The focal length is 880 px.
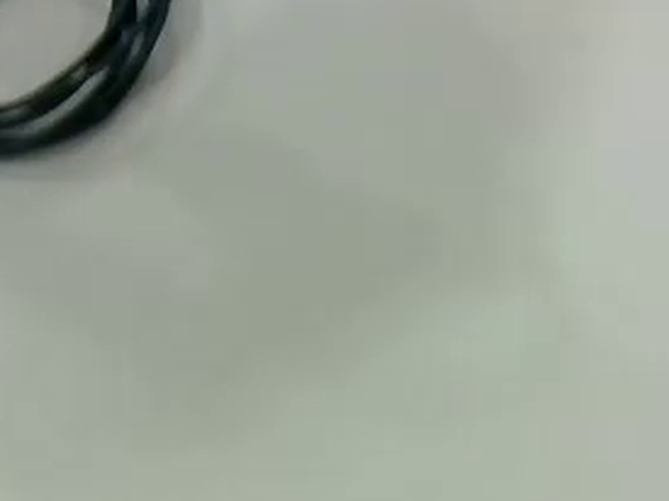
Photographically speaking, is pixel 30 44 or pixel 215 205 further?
pixel 30 44

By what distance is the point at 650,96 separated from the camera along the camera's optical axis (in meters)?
0.367

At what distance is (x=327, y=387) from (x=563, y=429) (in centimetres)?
9.1

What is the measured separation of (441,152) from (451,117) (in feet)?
0.056

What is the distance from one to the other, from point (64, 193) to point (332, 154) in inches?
4.50

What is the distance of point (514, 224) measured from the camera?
348 mm

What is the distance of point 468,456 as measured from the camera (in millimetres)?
317

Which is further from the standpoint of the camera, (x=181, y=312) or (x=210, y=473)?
(x=181, y=312)

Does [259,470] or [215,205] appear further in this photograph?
[215,205]

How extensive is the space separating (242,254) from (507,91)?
133 millimetres

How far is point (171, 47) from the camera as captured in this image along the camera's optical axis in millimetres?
385

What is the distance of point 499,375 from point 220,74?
176mm

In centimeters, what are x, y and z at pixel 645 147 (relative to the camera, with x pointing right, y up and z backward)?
(13.2, 4.7, -35.8)

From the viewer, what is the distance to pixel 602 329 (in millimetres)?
331

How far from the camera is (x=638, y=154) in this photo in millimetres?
357

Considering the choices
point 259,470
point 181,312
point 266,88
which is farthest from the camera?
point 266,88

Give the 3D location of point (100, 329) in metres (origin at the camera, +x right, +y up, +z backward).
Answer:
(-0.093, -0.030, -0.340)

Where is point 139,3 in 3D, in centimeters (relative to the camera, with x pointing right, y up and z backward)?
(-8.9, 11.6, -38.9)

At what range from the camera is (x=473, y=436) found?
0.319 m

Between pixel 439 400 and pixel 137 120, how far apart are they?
0.175 meters

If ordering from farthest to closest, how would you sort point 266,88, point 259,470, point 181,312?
1. point 266,88
2. point 181,312
3. point 259,470

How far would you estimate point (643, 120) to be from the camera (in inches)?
14.30

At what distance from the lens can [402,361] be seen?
1.084 feet
